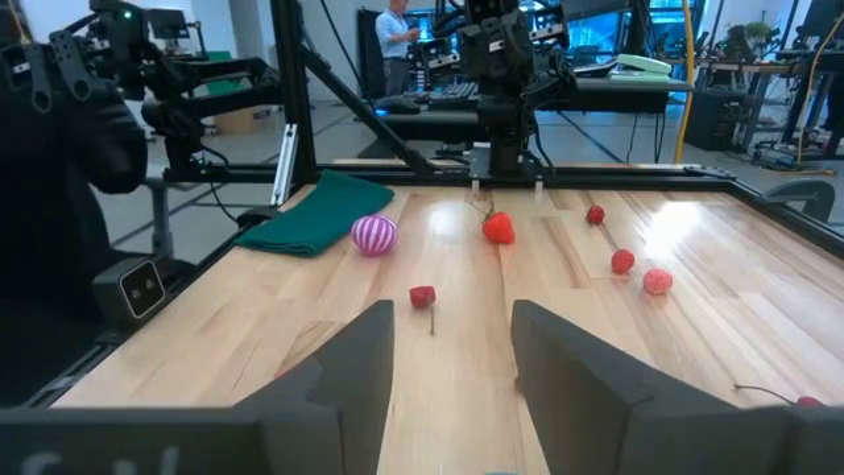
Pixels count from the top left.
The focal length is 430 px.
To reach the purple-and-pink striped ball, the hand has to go left.
